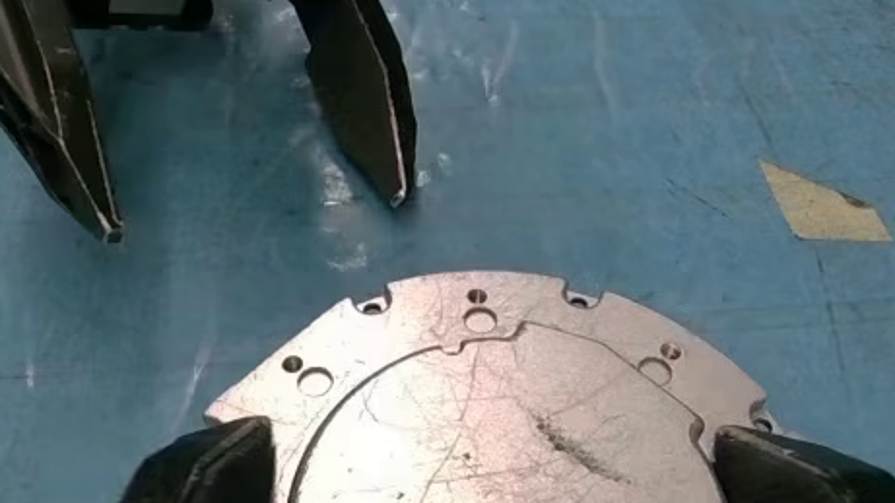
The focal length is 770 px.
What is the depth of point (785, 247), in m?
0.182
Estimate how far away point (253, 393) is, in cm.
11.1
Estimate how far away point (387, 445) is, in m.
0.098
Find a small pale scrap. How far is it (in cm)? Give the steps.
Location: (820, 210)
Endpoints: (773, 195), (884, 241)
Size in the image = √((884 - 773)² + (241 - 195)²) = 120 px
Actual size ≈ 2.8 cm
Depth = focal length × actual size / size in the image = 770 × 2.8 / 120 = 18.0 cm
